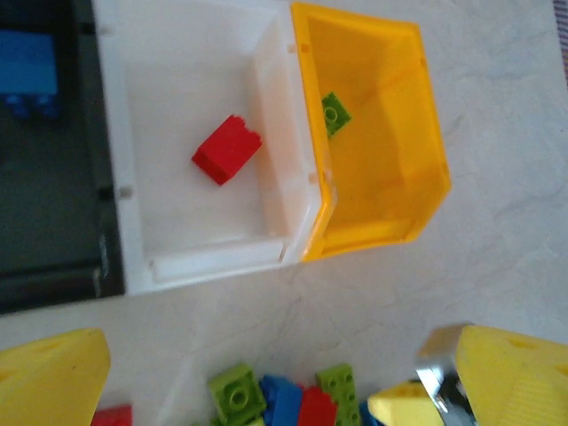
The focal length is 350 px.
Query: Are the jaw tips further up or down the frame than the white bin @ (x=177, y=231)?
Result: down
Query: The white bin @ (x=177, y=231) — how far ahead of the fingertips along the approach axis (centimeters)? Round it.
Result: 16
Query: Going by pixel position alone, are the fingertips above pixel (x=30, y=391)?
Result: yes
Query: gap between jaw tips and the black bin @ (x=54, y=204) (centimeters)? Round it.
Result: 21
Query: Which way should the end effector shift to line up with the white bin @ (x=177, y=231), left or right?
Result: left
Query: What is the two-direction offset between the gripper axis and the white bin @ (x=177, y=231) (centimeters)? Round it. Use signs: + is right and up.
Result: -8, -5
